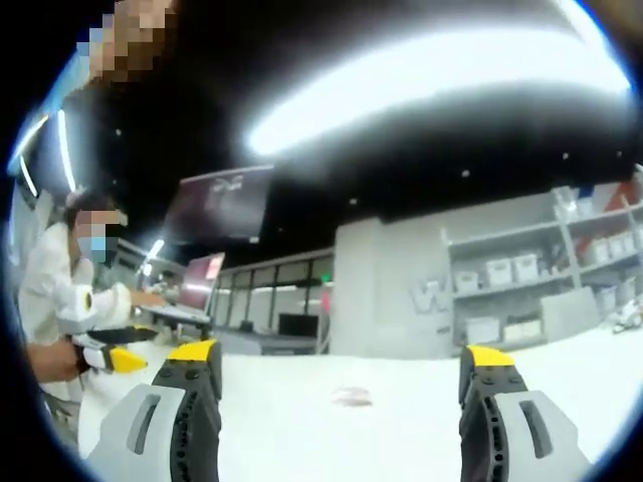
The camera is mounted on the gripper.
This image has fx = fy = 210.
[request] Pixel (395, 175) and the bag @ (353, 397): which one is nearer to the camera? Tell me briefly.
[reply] Of pixel (395, 175) and the bag @ (353, 397), the shallower in depth is the bag @ (353, 397).
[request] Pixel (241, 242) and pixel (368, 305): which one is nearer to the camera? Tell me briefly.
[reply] Of pixel (241, 242) and pixel (368, 305), the shallower in depth is pixel (241, 242).
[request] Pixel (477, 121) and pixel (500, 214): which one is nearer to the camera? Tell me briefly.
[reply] Of pixel (477, 121) and pixel (500, 214), the shallower in depth is pixel (477, 121).
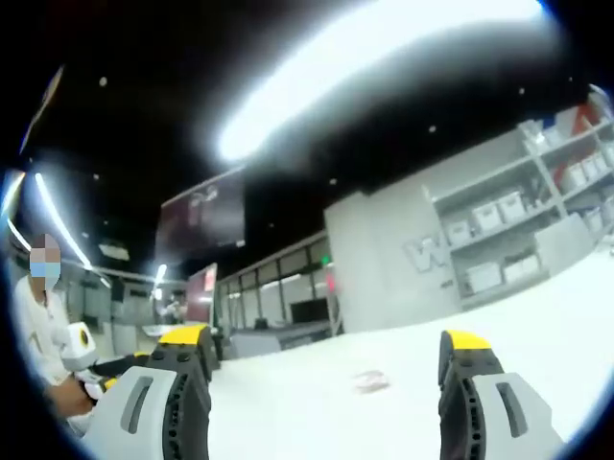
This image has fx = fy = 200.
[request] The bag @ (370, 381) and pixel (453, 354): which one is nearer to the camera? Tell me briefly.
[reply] Of the bag @ (370, 381) and pixel (453, 354), the shallower in depth is pixel (453, 354).
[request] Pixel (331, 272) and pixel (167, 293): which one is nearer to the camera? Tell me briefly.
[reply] Of pixel (331, 272) and pixel (167, 293), the shallower in depth is pixel (331, 272).
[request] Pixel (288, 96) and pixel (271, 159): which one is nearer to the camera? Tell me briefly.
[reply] Of pixel (288, 96) and pixel (271, 159), the shallower in depth is pixel (288, 96).
